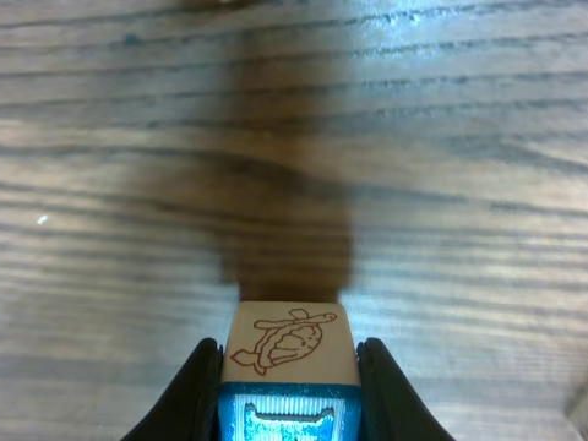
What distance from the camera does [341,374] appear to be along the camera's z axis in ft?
0.264

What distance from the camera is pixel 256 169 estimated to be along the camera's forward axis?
100 millimetres

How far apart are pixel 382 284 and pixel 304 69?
60 millimetres

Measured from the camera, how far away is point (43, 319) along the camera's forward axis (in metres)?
0.117

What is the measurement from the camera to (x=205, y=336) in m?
0.118

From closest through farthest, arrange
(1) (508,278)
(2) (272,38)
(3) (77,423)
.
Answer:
(2) (272,38)
(1) (508,278)
(3) (77,423)

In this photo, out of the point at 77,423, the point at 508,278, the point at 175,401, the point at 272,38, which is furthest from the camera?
the point at 77,423

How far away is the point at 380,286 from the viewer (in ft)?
0.364

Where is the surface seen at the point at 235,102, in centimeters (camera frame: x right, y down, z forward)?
(-1.4, -2.8, 9.4)

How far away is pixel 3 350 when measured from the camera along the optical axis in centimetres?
12.1

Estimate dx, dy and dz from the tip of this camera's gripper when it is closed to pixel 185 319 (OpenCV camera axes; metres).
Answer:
(-0.029, -0.005, 0.021)

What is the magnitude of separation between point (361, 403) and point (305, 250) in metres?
0.041

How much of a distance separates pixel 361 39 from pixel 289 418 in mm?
81

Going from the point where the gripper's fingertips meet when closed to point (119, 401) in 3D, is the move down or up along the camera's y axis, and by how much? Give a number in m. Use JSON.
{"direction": "down", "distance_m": 0.025}

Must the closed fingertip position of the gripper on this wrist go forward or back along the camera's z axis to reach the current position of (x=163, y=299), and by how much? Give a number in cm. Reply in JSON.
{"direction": "forward", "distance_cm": 1.9}

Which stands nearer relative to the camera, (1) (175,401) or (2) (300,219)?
(1) (175,401)

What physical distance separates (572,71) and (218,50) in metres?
0.080

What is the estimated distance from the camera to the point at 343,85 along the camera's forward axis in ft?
0.303

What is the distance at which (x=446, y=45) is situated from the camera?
0.292ft

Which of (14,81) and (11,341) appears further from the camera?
(11,341)

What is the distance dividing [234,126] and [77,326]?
0.254 feet

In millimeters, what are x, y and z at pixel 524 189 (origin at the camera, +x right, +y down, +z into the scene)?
(58, -8, 101)

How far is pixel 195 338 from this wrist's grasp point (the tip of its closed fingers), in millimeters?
35

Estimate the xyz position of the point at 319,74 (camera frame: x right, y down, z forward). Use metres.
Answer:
(0.006, -0.034, 0.091)

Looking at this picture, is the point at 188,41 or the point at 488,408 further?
the point at 488,408

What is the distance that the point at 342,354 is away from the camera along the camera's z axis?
0.086 meters
